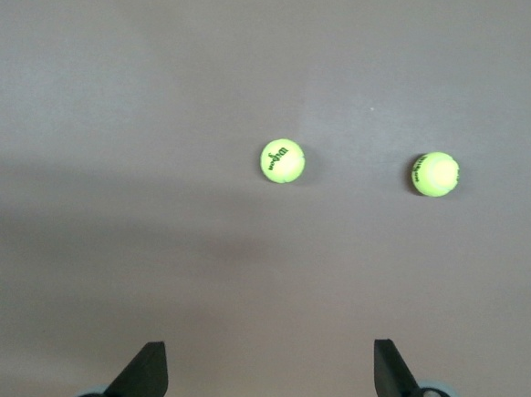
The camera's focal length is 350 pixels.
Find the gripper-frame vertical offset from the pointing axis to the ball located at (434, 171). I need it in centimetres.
up 8.7 cm
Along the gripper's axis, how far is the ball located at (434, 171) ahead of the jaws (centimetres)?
37.9 cm
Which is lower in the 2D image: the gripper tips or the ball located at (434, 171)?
the gripper tips
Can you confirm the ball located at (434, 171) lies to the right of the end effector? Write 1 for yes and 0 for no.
1
